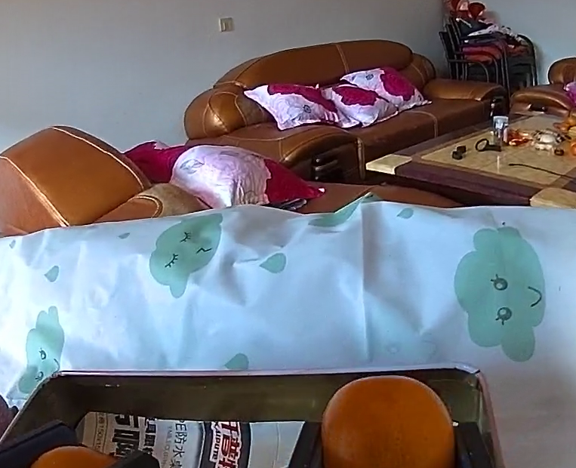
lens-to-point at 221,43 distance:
9.1 feet
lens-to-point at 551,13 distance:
11.1 feet
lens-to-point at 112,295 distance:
0.9 feet
